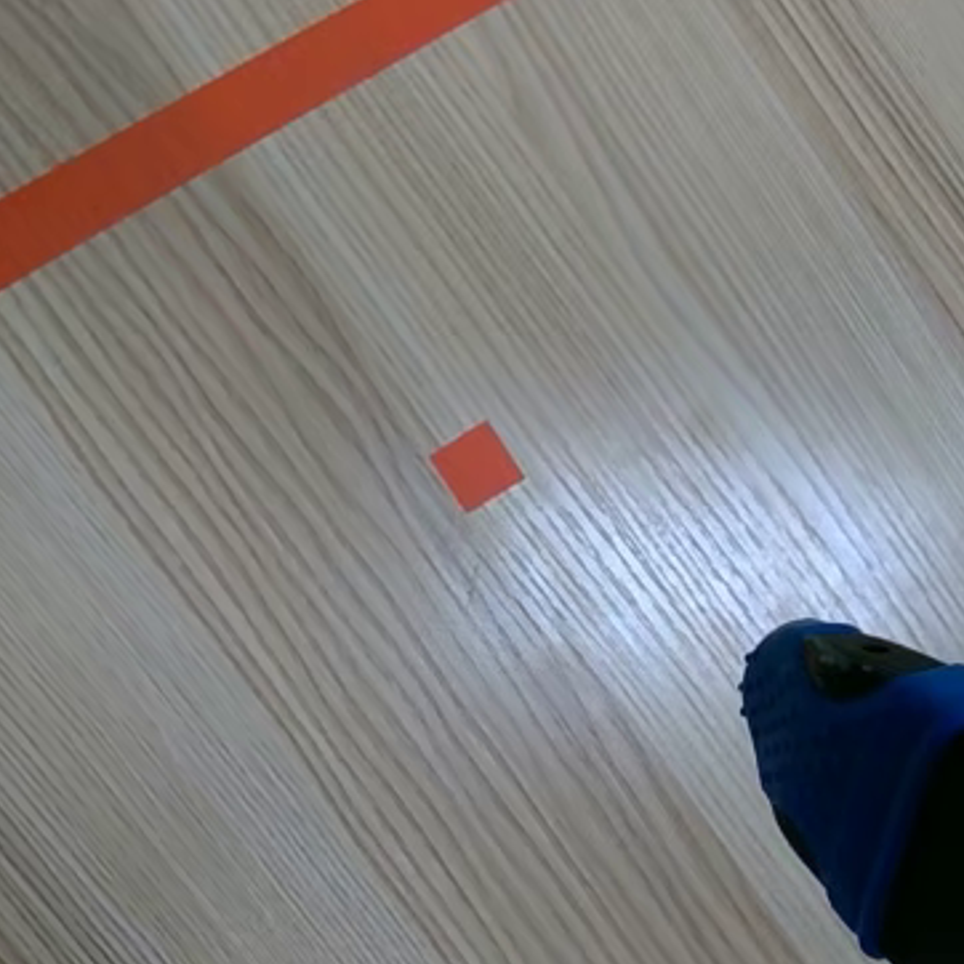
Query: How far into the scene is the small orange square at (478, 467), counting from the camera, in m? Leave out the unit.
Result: 0.291
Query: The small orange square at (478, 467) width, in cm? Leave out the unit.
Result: 2.0
